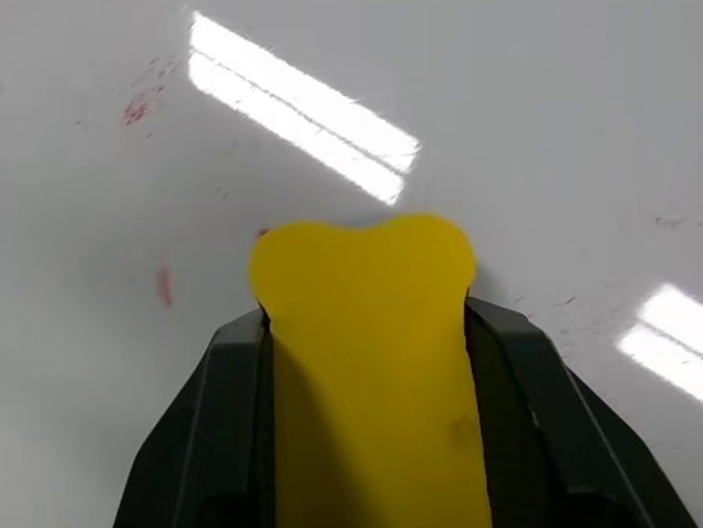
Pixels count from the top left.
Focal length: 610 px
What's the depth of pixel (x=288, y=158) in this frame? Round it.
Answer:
5 in
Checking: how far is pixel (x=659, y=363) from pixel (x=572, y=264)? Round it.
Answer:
1 in
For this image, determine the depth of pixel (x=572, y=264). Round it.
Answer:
4 in
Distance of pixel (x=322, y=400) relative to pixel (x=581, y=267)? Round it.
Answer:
2 in
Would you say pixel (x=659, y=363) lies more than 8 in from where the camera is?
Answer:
No
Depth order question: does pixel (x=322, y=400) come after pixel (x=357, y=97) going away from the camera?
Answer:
No
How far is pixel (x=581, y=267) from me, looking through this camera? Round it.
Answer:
4 in
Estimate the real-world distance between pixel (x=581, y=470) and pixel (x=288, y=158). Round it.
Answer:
3 in
